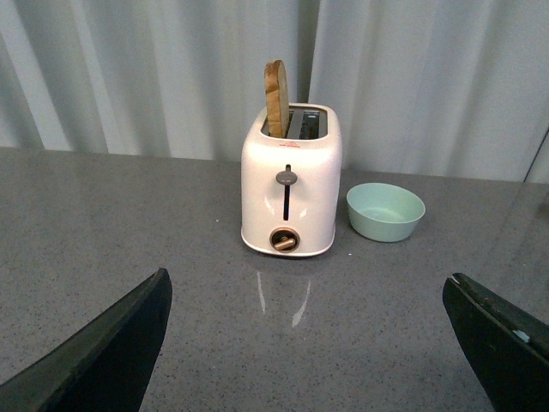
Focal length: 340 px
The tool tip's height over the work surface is 23.5 cm.
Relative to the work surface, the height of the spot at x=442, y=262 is 0.0 cm.
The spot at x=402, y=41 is 25.6 cm above the work surface.
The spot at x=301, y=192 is 11.6 cm above the work surface.
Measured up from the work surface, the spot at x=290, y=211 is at 8.8 cm.
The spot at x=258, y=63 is 21.3 cm above the work surface.
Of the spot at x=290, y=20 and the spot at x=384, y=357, the spot at x=290, y=20 is higher.
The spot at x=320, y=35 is 26.3 cm above the work surface.
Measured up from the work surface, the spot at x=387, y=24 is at 28.2 cm.
